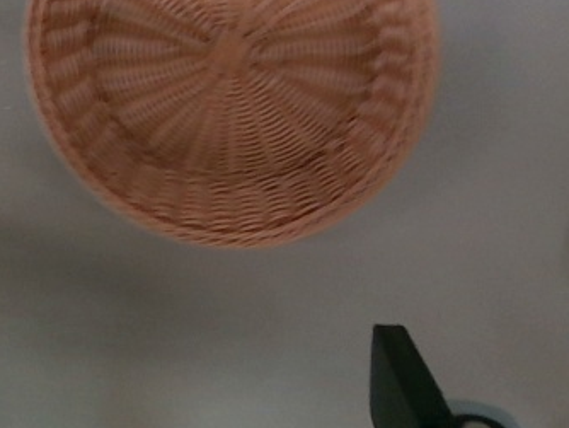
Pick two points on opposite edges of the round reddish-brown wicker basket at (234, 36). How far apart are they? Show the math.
Physical size: about 28.9 cm
Opposite edges: (26, 44), (436, 44)
Size in the image = 436 - 26 = 410 px
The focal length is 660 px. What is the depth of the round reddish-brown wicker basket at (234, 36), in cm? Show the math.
Depth = focal length * physical size / size in the image = 660 * 28.9 / 410 = 46.5 cm
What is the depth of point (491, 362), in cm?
59.7
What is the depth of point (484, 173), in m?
0.541
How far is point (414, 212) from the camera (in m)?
0.555
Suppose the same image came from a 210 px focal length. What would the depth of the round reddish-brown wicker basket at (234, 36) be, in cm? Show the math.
Depth = focal length * physical size / size in the image = 210 * 28.9 / 410 = 14.8 cm
